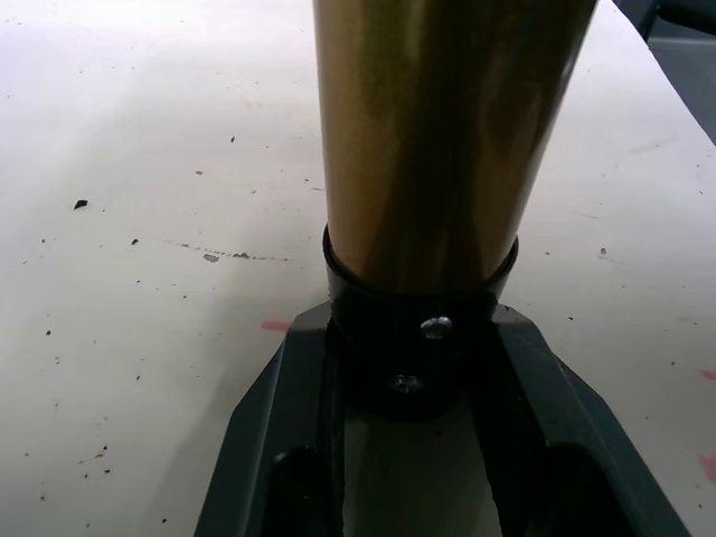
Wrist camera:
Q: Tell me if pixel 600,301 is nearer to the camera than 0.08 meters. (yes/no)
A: No
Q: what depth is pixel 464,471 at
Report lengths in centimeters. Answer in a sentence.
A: Pixel 464,471 appears at a camera distance of 8.2 centimeters.
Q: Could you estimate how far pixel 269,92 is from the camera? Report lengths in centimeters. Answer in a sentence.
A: Pixel 269,92 is at a depth of 17.9 centimeters.
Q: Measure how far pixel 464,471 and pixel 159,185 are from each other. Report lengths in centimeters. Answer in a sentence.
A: The direct distance between pixel 464,471 and pixel 159,185 works out to 12.1 centimeters.
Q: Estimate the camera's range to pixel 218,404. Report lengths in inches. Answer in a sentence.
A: Looking through the camera, pixel 218,404 is about 3.6 inches away.
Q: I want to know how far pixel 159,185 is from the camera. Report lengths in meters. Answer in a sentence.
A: The distance between the lens and pixel 159,185 is 0.140 meters.
